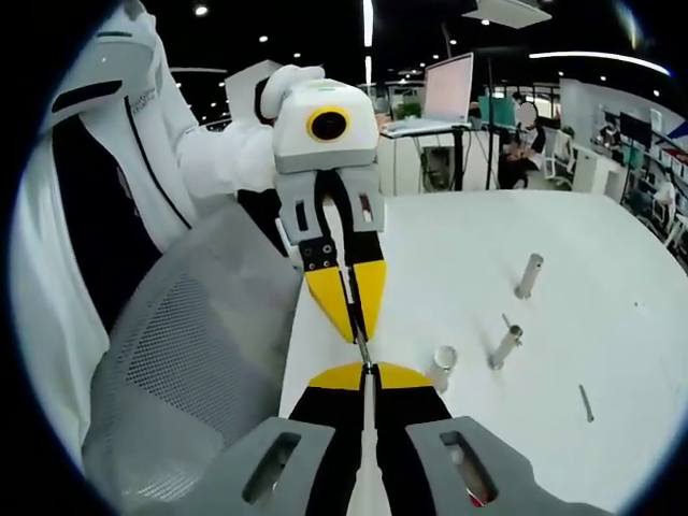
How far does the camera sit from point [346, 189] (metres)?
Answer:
0.160 m.
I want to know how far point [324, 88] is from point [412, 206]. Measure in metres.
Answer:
0.423 m.
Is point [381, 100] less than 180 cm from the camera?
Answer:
No.
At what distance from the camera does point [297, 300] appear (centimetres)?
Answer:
33.5 cm.
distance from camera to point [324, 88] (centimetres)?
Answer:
11.1 cm.
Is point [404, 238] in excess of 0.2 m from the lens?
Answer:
Yes.
